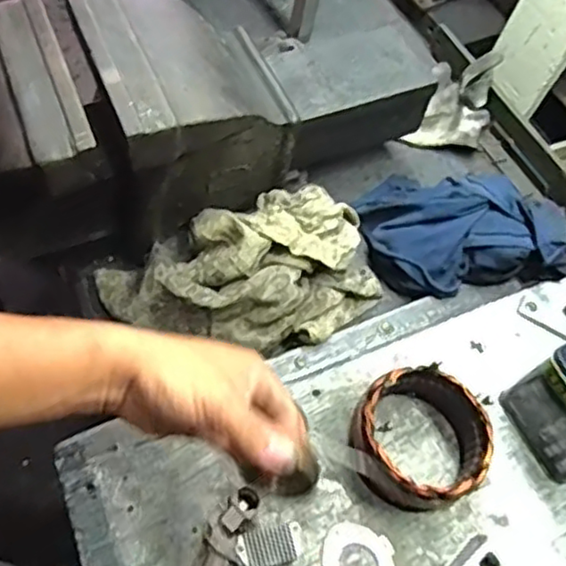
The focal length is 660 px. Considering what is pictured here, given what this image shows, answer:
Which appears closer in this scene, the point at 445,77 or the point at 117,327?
the point at 117,327

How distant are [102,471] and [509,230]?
0.494m

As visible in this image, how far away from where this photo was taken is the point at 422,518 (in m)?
0.669

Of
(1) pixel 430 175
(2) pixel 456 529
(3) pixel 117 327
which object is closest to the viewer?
(3) pixel 117 327

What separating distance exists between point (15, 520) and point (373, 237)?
1075 mm

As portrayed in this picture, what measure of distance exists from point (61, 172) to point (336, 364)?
1.172ft

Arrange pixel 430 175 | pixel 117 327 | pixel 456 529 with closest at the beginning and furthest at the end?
pixel 117 327 → pixel 456 529 → pixel 430 175

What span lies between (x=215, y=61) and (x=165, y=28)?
59 millimetres

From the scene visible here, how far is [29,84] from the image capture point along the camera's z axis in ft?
1.700

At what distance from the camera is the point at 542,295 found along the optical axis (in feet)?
2.602

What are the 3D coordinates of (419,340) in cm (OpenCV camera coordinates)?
(13.8, 5.3, 75.1)

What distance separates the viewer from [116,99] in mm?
520

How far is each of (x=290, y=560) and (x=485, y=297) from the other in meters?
0.359

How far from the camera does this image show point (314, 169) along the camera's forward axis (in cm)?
83.8

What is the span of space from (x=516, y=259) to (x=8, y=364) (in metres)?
0.545

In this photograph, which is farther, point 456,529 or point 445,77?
point 445,77

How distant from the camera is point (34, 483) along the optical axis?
145.1cm

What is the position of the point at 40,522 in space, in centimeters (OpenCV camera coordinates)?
(-52.0, 49.4, 142.6)

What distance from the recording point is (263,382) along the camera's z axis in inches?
19.34

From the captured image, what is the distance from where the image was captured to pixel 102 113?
0.672m

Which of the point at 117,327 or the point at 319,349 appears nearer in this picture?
the point at 117,327

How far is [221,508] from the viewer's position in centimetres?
62.3

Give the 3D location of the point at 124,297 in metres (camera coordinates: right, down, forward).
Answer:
(-0.173, 0.012, 0.702)
